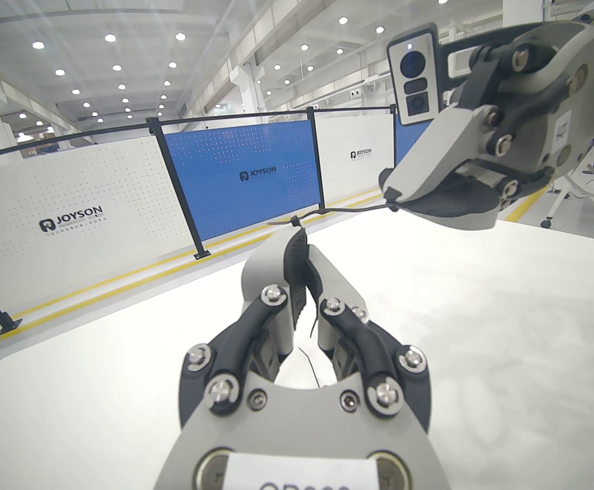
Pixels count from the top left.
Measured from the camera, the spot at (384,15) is 394 cm away.
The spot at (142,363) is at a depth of 27 cm.
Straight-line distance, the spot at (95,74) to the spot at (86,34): 104 cm.
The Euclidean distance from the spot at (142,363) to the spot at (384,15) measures 614 cm.
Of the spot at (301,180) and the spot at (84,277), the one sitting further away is the spot at (301,180).
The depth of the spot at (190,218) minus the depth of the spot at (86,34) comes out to -116 cm.
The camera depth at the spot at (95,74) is 392 cm.
